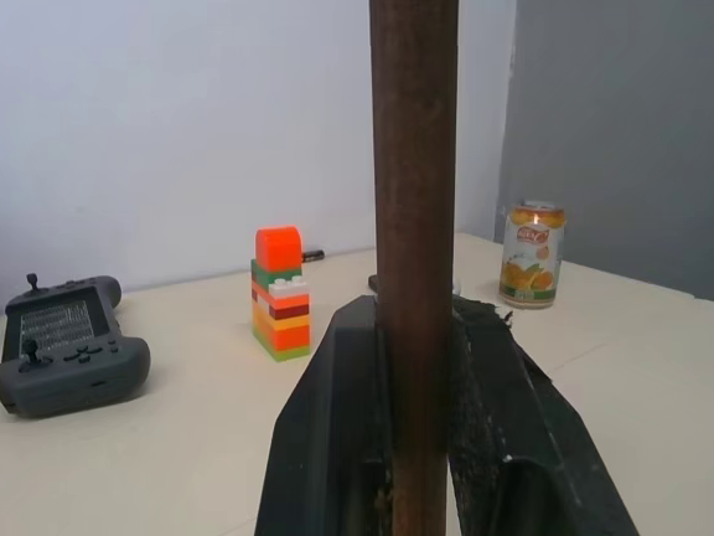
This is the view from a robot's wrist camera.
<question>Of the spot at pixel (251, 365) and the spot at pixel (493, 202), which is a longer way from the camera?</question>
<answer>The spot at pixel (493, 202)</answer>
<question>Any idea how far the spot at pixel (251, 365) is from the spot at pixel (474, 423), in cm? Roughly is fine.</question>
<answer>About 36cm</answer>
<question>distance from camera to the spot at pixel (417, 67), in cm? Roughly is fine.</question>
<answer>About 7cm</answer>
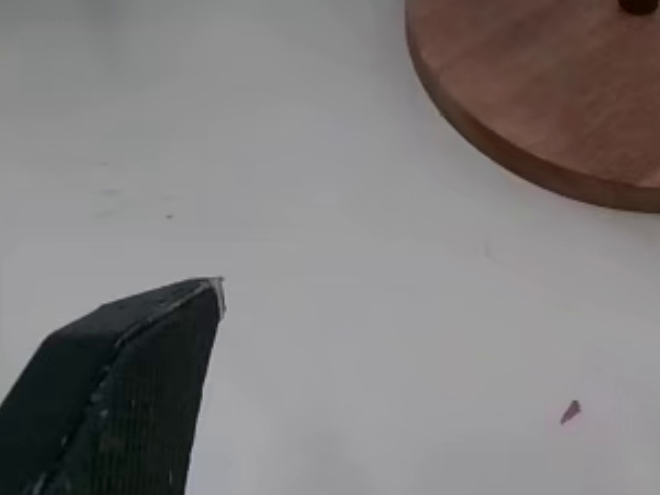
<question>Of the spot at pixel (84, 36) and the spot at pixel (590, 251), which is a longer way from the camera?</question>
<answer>The spot at pixel (84, 36)</answer>
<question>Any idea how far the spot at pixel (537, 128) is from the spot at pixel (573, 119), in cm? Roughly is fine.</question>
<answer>About 1cm</answer>
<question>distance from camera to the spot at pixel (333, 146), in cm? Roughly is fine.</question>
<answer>About 24cm</answer>
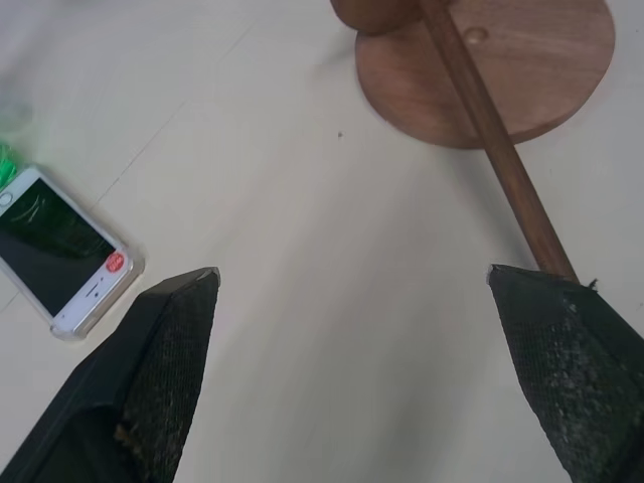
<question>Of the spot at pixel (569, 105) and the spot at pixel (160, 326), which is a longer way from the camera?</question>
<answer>The spot at pixel (569, 105)</answer>
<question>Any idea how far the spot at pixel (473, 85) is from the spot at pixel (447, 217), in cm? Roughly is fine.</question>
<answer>About 7cm</answer>
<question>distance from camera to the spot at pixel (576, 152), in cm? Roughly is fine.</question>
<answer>About 20cm</answer>
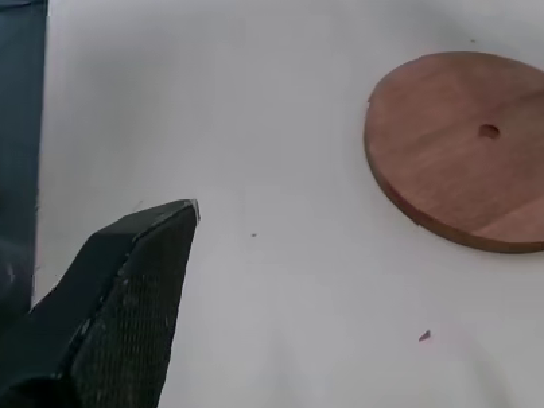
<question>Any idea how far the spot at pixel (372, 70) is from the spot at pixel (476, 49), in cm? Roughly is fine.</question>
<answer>About 8cm</answer>
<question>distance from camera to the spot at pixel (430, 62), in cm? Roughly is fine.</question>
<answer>About 31cm</answer>
